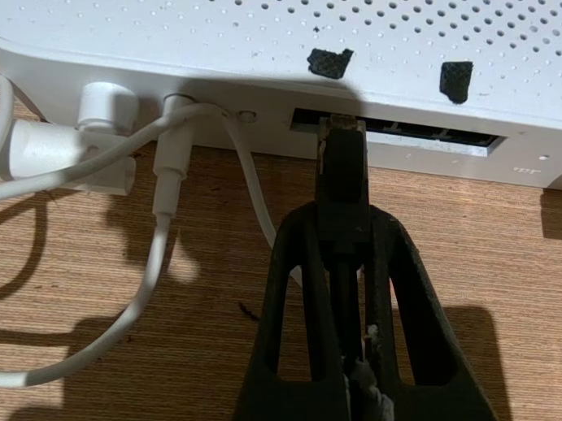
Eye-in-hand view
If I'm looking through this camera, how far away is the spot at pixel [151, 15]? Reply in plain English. 4.9 inches.
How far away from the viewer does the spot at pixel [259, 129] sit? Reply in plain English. I'd say 5.6 inches.
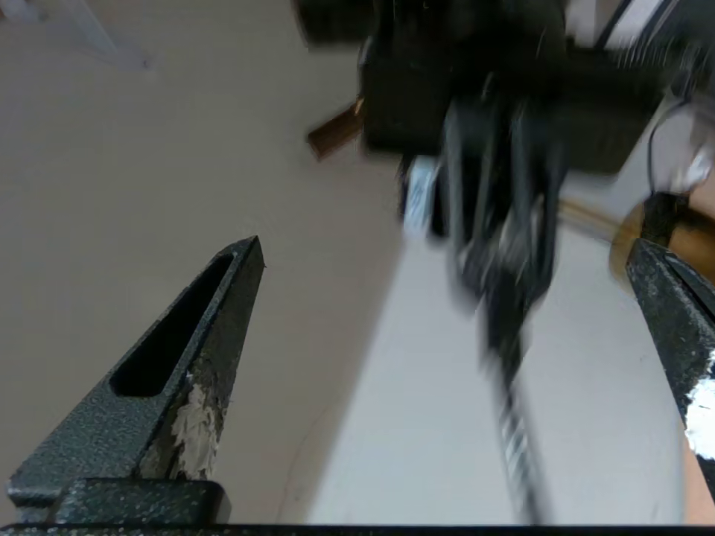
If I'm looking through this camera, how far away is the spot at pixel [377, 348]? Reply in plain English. 20.9 inches.
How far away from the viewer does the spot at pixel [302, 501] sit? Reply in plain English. I'd say 17.5 inches.
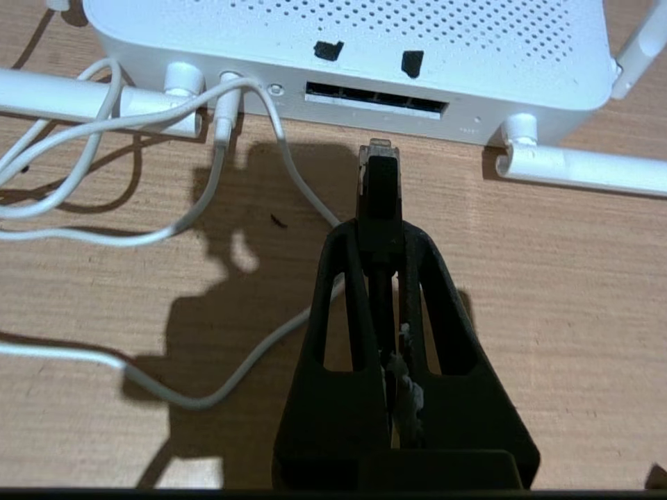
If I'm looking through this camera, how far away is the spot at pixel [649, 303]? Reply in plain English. 7.5 inches.
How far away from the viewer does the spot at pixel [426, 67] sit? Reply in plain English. I'd say 6.5 inches.
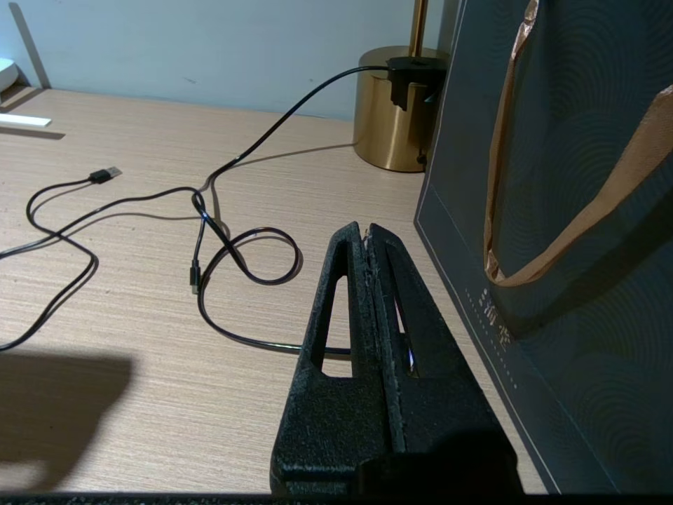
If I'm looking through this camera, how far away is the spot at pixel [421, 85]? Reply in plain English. 19.1 inches.
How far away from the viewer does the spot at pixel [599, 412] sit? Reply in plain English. I'd say 9.3 inches.
